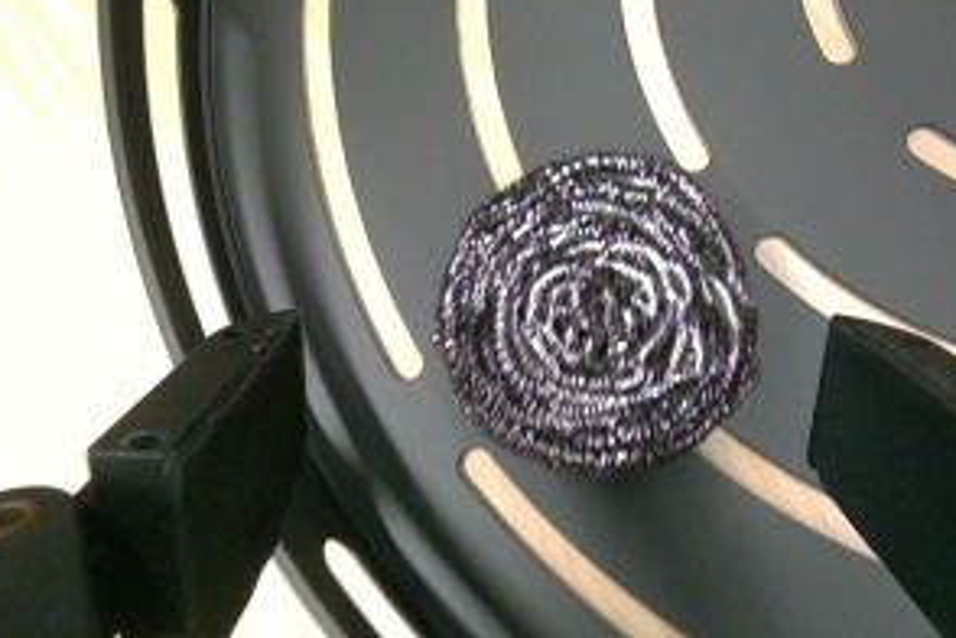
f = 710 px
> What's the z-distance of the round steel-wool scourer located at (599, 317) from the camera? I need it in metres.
0.118 metres.
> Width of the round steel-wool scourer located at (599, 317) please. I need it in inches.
Around 2.1 inches across.
